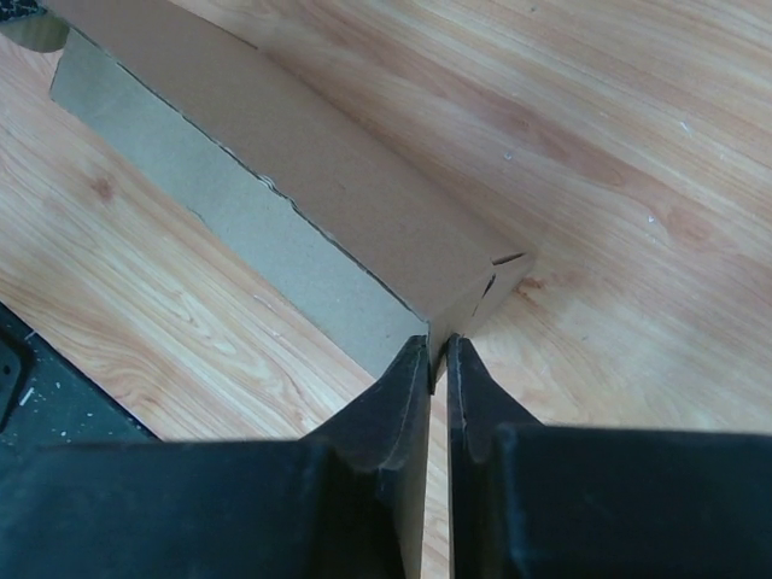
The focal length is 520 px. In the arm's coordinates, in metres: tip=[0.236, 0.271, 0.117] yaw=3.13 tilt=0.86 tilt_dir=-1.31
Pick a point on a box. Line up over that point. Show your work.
Box: pixel (382, 258)
Spot straight below the gripper: (491, 312)
Error right in the picture ~ -0.009 m
Error up in the picture ~ 0.026 m
Picture right, in the arm's axes = (cos(yaw), sin(yaw)) = (cos(3.13), sin(3.13)) = (-1.000, 0.012)
Picture up, in the arm's axes = (-sin(yaw), cos(yaw)) = (-0.012, -1.000)
Move = error right * picture right + error up * picture up = -0.009 * (-1.000, 0.012) + 0.026 * (-0.012, -1.000) = (0.009, -0.026) m
New position = tip + move = (0.236, 0.271) + (0.009, -0.026) = (0.245, 0.245) m
Distance to move = sqrt(0.009**2 + (-0.026)**2) = 0.028 m
Lined up to begin with (within 0.02 m)? 0.028 >= 0.02, so no
